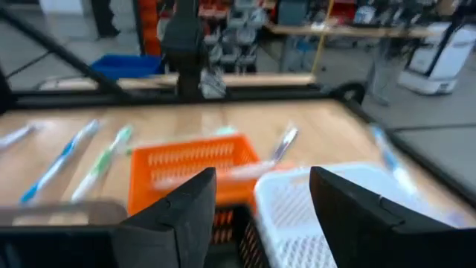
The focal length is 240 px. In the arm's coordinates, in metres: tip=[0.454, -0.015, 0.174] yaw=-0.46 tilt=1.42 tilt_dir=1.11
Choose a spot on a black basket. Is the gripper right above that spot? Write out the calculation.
Black basket: at (236, 249)
Where the gripper would land: below the picture
Error right in the picture ≈ -0.006 m
Error up in the picture ≈ 0.078 m
Picture right, in the arm's axes = (cos(yaw), sin(yaw)) = (cos(-0.46), sin(-0.46)) = (0.896, -0.444)
Picture up, in the arm's axes = (-sin(yaw), cos(yaw)) = (0.444, 0.896)
Move = error right · picture right + error up · picture up = -0.006 · (0.896, -0.444) + 0.078 · (0.444, 0.896) = (0.029, 0.073) m
Target = tip + move = (0.454, -0.015) + (0.029, 0.073) = (0.483, 0.058) m
Length of the move = √(0.029² + 0.073²) = 0.079 m
Lined up (within 0.02 m)? 0.079 ≥ 0.02, so no
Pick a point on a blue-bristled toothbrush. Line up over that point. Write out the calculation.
Blue-bristled toothbrush: at (88, 131)
Where the gripper would land: below the picture
Error right in the picture ≈ -0.274 m
Error up in the picture ≈ 0.285 m
Picture right, in the arm's axes = (cos(yaw), sin(yaw)) = (cos(-0.46), sin(-0.46)) = (0.896, -0.444)
Picture up, in the arm's axes = (-sin(yaw), cos(yaw)) = (0.444, 0.896)
Move = error right · picture right + error up · picture up = -0.274 · (0.896, -0.444) + 0.285 · (0.444, 0.896) = (-0.119, 0.377) m
Target = tip + move = (0.454, -0.015) + (-0.119, 0.377) = (0.335, 0.362) m
Length of the move = √((-0.119)² + 0.377²) = 0.395 m
Lined up before moving (within 0.02 m)? 0.395 ≥ 0.02, so no
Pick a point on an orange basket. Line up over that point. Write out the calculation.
Orange basket: at (175, 160)
Where the gripper would land: below the picture
Error right in the picture ≈ -0.093 m
Error up in the picture ≈ 0.186 m
Picture right, in the arm's axes = (cos(yaw), sin(yaw)) = (cos(-0.46), sin(-0.46)) = (0.896, -0.444)
Picture up, in the arm's axes = (-sin(yaw), cos(yaw)) = (0.444, 0.896)
Move = error right · picture right + error up · picture up = -0.093 · (0.896, -0.444) + 0.186 · (0.444, 0.896) = (-0.001, 0.208) m
Target = tip + move = (0.454, -0.015) + (-0.001, 0.208) = (0.453, 0.193) m
Length of the move = √((-0.001)² + 0.208²) = 0.208 m
Lined up before moving (within 0.02 m)? 0.208 ≥ 0.02, so no
